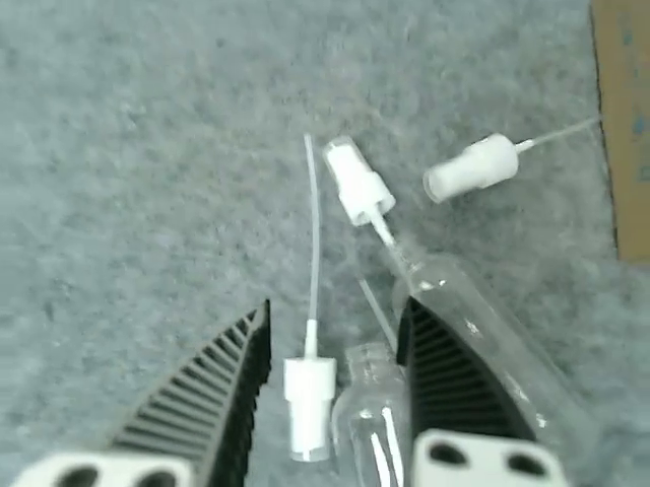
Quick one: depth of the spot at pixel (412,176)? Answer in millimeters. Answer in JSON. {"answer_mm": 226}
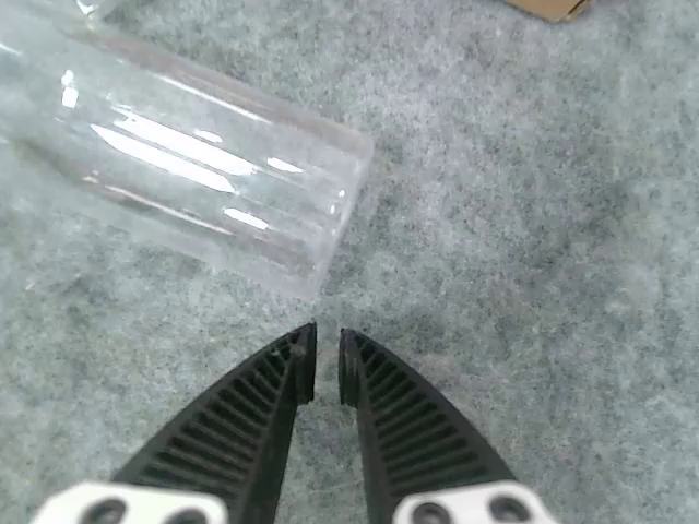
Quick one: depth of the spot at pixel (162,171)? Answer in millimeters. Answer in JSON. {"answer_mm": 141}
